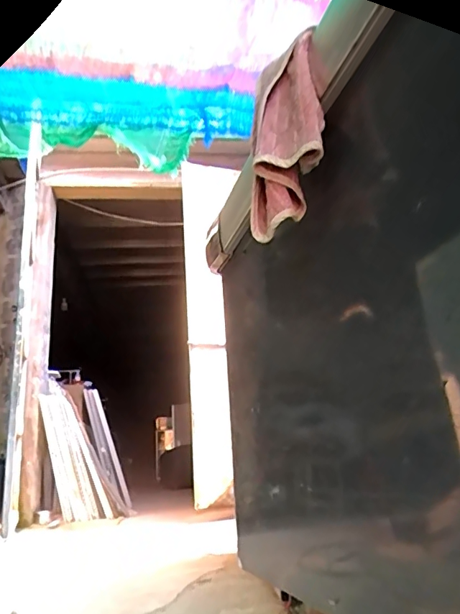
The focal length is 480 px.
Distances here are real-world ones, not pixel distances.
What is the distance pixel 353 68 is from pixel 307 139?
0.072 m

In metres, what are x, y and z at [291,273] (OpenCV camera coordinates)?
(0.075, -0.041, 0.588)

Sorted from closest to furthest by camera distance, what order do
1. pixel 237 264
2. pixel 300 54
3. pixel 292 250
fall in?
1. pixel 300 54
2. pixel 292 250
3. pixel 237 264

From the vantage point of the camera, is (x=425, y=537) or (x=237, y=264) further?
(x=425, y=537)

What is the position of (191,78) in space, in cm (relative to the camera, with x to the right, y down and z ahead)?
(-20.5, -121.9, 255.8)

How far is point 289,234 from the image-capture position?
558 millimetres

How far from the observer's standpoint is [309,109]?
42.7 cm

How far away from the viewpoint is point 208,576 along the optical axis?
2.303 m

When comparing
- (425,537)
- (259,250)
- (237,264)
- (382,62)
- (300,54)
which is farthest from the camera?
(425,537)

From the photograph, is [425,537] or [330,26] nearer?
[330,26]

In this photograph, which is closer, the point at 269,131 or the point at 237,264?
the point at 269,131

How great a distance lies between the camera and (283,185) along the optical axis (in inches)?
17.62

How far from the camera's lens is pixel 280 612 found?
1435 millimetres

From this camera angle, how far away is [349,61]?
415 millimetres

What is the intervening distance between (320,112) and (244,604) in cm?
183.8

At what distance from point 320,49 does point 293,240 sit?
19.6 cm

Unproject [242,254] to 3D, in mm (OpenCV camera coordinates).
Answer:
(19, -77, 710)

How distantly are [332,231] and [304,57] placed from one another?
17.1 centimetres

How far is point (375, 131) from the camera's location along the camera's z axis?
471mm

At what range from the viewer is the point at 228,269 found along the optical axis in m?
0.779

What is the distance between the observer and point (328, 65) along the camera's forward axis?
0.438 meters

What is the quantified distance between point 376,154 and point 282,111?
0.102 metres

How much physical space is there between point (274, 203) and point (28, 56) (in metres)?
2.548
